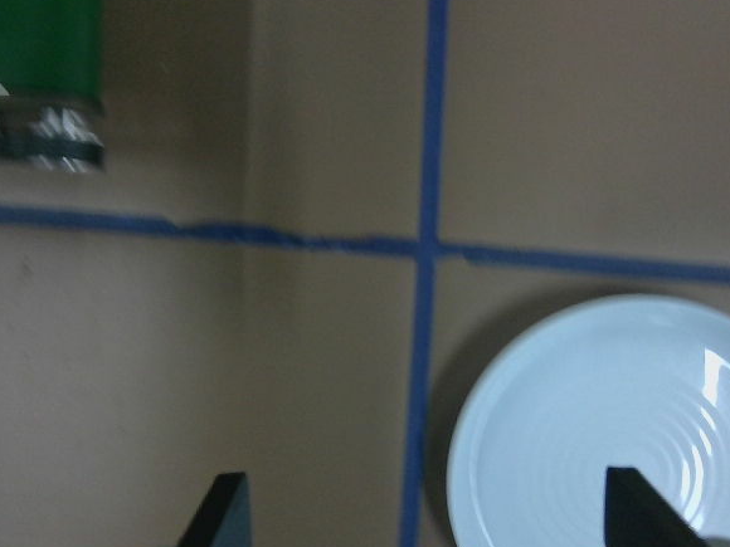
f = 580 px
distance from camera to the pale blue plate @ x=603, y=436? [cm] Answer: In this image, the depth of the pale blue plate @ x=603, y=436 is roughly 30.1 cm.
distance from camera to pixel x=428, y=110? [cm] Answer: In this image, the depth of pixel x=428, y=110 is roughly 29.8 cm.
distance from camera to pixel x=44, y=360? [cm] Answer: In this image, the depth of pixel x=44, y=360 is roughly 32.2 cm.
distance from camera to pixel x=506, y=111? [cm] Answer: In this image, the depth of pixel x=506, y=111 is roughly 29.5 cm.
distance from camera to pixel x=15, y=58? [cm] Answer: In this image, the depth of pixel x=15, y=58 is roughly 24.9 cm.
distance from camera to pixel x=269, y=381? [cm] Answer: In this image, the depth of pixel x=269, y=381 is roughly 31.4 cm.
